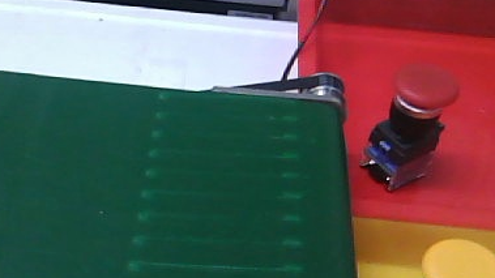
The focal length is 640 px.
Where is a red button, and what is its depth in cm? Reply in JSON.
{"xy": [429, 86], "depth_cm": 36.8}
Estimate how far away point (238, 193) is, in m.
0.323
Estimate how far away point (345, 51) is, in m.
0.513
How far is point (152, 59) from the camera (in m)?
0.501
